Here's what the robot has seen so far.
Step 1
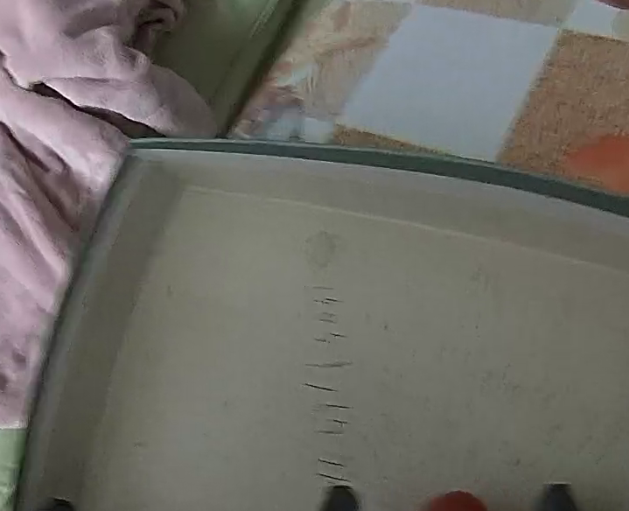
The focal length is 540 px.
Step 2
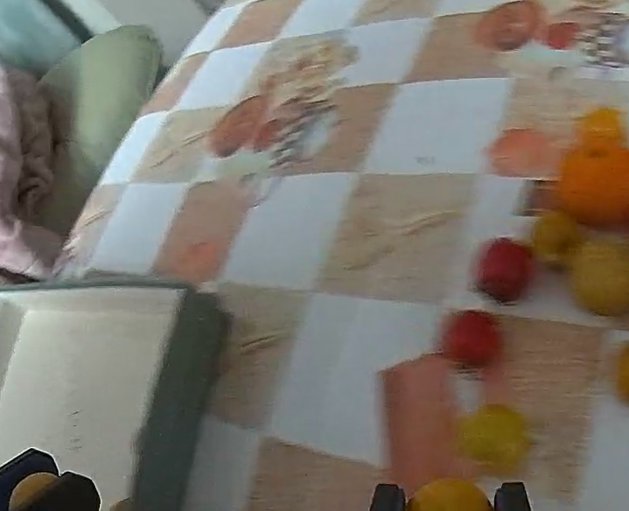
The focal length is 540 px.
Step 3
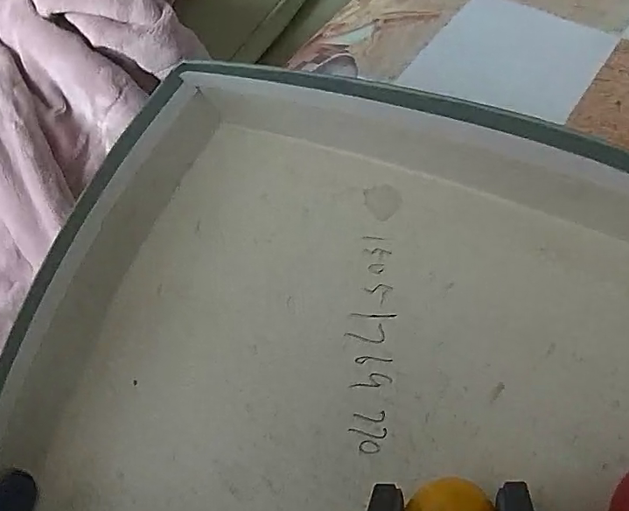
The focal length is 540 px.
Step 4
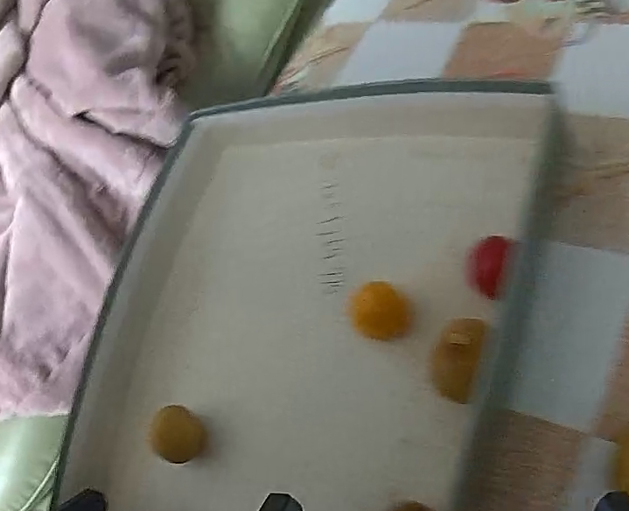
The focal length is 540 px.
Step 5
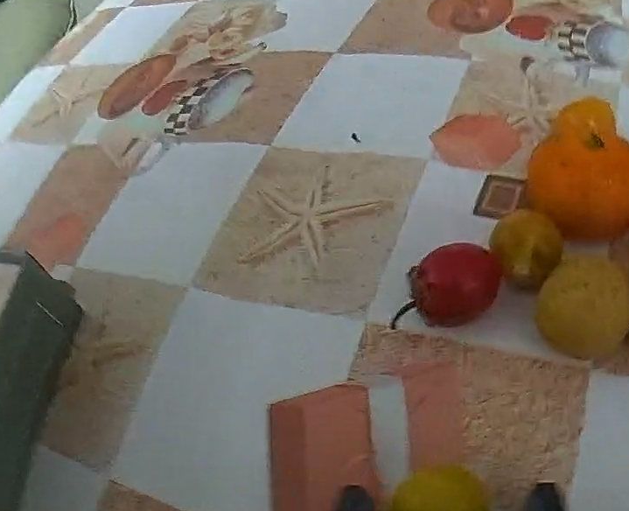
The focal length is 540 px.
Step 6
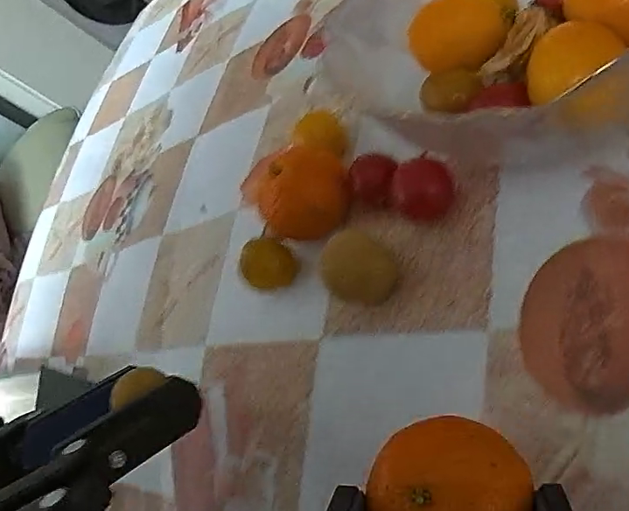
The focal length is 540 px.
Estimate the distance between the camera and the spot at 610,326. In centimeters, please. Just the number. 12.7
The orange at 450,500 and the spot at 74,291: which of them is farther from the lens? spot at 74,291
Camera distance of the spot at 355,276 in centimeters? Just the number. 16.6
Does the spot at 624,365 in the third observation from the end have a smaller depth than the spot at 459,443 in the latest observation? no
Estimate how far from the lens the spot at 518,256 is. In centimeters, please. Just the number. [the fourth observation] 16.0
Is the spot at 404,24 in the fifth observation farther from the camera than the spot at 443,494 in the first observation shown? yes
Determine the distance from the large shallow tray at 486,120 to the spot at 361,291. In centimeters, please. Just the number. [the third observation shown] 5.9
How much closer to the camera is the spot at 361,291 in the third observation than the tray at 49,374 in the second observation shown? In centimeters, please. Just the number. 15.6
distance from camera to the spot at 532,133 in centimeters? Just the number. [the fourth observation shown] 20.7
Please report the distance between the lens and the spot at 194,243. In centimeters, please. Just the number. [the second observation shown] 30.4
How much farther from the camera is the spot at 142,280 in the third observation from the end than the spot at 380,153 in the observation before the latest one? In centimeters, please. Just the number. 10.1
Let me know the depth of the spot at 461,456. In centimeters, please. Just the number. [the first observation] 12.5
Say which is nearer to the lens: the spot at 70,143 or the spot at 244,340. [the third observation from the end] spot at 244,340
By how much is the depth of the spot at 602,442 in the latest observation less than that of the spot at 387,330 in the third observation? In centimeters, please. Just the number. 2.9
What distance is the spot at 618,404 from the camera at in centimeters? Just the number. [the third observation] 11.1
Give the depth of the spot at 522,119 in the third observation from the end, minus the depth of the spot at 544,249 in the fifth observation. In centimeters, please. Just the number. 7.0
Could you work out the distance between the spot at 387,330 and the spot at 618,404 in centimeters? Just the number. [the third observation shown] 6.4
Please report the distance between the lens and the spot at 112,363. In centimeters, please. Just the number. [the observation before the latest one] 16.8
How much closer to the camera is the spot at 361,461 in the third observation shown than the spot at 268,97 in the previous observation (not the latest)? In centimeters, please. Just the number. 9.9
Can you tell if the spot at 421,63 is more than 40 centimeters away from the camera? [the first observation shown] no
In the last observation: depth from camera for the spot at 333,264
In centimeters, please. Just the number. 17.2
